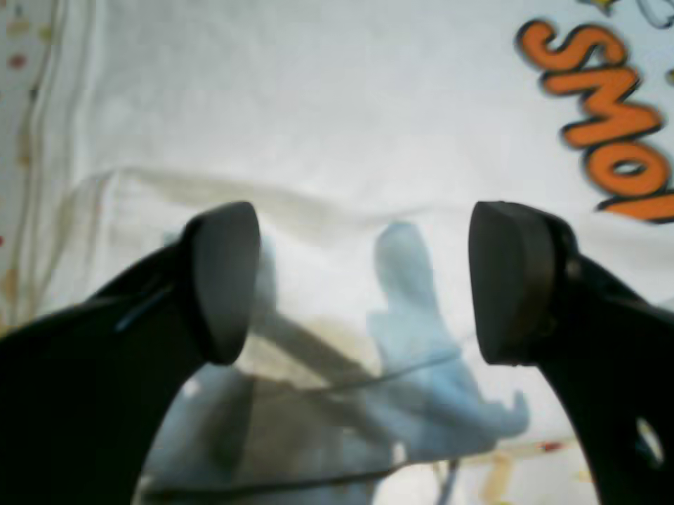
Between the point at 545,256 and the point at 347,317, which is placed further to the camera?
the point at 347,317

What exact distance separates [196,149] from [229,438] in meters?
0.12

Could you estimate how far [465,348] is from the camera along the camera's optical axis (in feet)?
0.51

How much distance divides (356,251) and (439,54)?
126 millimetres

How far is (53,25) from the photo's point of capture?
20.3 cm

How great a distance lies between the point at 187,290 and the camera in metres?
0.08

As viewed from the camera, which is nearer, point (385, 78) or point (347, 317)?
point (347, 317)

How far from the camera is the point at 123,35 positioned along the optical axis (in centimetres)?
20.0

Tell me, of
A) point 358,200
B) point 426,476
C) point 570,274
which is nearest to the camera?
point 570,274

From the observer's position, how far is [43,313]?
0.511ft

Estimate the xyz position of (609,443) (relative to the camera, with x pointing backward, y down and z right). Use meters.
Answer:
(-0.062, 0.034, 0.048)

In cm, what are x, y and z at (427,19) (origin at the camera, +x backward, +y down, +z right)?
(-21.5, -13.3, 5.2)

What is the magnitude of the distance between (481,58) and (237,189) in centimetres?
15.2

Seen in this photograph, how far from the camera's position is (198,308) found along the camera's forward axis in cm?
8.0

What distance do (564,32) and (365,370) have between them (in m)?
0.22

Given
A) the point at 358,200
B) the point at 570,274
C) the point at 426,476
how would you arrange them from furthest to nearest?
the point at 358,200, the point at 426,476, the point at 570,274

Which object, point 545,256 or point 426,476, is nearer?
point 545,256

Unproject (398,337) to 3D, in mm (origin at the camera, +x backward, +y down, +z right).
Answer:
(-156, 35, 26)

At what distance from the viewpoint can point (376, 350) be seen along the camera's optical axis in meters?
0.15

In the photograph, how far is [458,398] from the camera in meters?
0.15

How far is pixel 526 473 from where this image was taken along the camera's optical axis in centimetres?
14.1

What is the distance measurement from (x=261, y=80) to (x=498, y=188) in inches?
5.08

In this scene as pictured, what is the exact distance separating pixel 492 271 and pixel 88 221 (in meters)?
0.16
